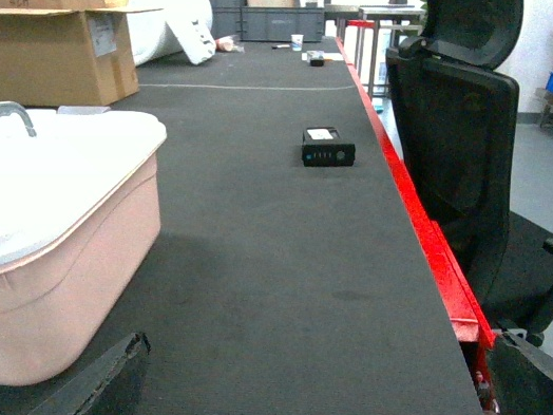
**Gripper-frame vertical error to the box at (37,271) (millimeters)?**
Down: 90 mm

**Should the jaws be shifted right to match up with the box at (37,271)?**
No

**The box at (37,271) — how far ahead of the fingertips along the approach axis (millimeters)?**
165 mm

